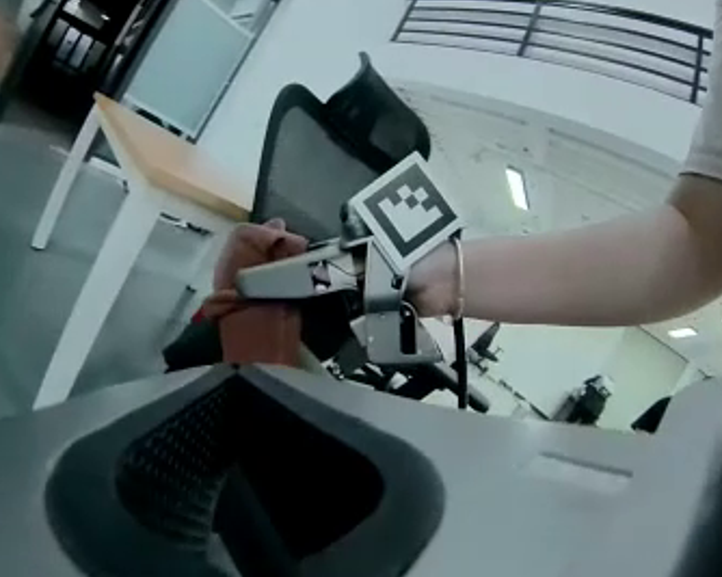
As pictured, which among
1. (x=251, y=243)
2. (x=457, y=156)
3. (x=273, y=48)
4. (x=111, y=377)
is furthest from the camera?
(x=457, y=156)

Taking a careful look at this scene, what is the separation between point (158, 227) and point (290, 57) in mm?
2118

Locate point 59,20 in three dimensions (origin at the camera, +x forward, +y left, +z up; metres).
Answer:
(1.207, 2.152, 2.021)

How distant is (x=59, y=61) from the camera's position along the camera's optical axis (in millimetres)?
1433

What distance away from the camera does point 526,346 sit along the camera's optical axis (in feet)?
22.882

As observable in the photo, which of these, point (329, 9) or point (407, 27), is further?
point (407, 27)

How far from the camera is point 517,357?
7022 millimetres

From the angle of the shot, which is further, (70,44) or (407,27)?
(407,27)

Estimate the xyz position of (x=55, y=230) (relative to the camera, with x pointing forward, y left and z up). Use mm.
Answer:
(1083, 1419, 213)

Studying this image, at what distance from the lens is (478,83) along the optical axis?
2.634 metres

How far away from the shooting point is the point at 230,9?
7.091ft

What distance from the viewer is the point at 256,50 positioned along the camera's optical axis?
2455 mm

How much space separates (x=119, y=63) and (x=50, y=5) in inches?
29.94

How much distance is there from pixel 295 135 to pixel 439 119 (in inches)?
169.55

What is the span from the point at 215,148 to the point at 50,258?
2.073 metres

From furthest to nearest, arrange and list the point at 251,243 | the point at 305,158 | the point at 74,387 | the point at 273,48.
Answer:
1. the point at 273,48
2. the point at 74,387
3. the point at 305,158
4. the point at 251,243

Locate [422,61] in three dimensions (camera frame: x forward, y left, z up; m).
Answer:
(2.931, -0.771, 2.190)

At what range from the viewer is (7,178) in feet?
3.283

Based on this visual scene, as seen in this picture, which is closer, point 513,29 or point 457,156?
point 513,29

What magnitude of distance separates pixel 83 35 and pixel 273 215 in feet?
9.372

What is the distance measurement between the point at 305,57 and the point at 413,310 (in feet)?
11.128

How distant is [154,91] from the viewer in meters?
2.091

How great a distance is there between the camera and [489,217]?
7.071 metres
